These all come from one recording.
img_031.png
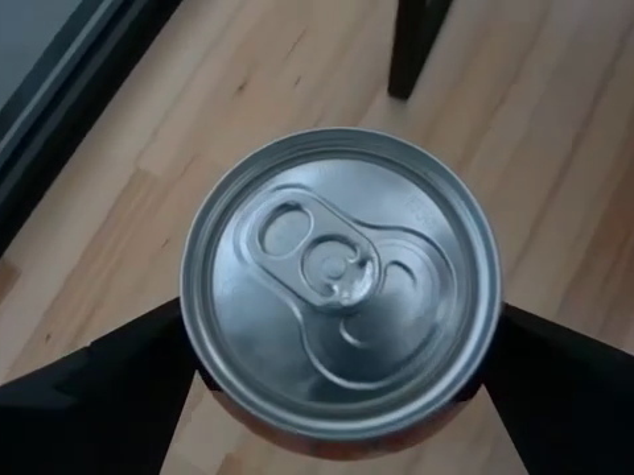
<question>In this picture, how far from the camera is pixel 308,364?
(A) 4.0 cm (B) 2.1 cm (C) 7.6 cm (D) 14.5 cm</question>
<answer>(C)</answer>
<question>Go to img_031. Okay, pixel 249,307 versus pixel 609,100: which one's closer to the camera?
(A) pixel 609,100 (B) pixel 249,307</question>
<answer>(B)</answer>
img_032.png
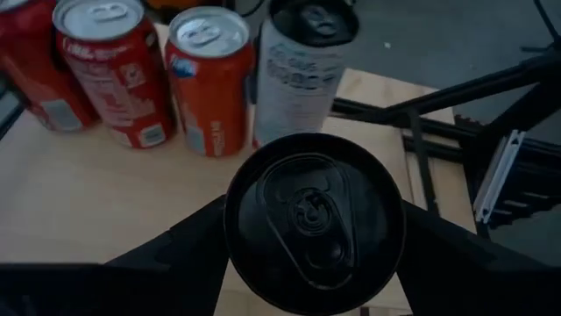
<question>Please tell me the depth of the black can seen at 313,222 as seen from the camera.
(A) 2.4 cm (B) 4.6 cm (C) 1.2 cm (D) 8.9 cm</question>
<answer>(D)</answer>
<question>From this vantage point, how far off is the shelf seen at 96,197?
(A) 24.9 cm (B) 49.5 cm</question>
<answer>(A)</answer>
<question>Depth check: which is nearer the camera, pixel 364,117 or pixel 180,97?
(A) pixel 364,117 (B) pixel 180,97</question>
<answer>(B)</answer>
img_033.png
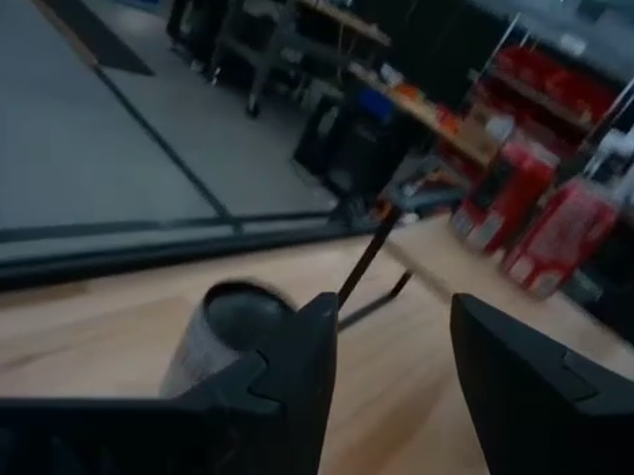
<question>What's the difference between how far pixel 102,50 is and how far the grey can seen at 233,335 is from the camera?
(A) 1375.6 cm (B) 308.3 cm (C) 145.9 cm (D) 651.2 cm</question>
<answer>(B)</answer>
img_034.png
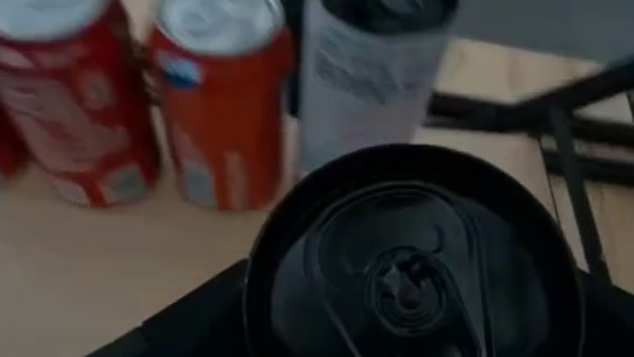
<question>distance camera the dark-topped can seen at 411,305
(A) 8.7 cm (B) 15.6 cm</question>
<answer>(A)</answer>
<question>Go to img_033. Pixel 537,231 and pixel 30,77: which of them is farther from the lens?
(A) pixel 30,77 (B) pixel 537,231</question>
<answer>(A)</answer>
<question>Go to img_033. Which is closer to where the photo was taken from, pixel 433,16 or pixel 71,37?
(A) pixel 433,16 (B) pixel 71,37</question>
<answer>(B)</answer>
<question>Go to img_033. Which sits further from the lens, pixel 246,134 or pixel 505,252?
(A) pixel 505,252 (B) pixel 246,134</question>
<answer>(B)</answer>
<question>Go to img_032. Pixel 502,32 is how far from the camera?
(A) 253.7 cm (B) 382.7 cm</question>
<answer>(A)</answer>
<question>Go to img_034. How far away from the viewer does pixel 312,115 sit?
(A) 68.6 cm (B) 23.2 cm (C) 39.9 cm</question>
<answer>(B)</answer>
